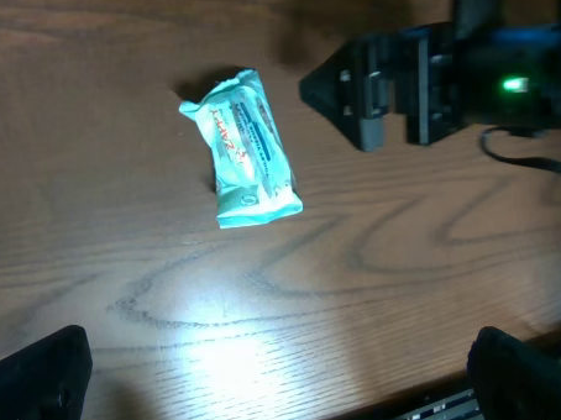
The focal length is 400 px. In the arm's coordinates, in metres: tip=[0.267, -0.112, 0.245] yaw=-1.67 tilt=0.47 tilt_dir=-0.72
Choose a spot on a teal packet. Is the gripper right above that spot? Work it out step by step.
Teal packet: at (231, 115)
Going straight down, the gripper lands at: (190, 222)
Gap right in the image: about 0.028 m
Gap up in the image: about 0.086 m
Image right, in the arm's axes = (cos(yaw), sin(yaw)) = (cos(-1.67), sin(-1.67)) = (-0.099, -0.995)
Image up, in the arm's axes = (-sin(yaw), cos(yaw)) = (0.995, -0.099)
Move = gap right * image right + gap up * image up = 0.028 * (-0.099, -0.995) + 0.086 * (0.995, -0.099) = (0.083, -0.036) m
Target = tip + move = (0.267, -0.112) + (0.083, -0.036) = (0.350, -0.148) m
Length of the move = sqrt(0.083^2 + (-0.036)^2) = 0.090 m
Lined up (within 0.02 m)? 0.090 >= 0.02, so no
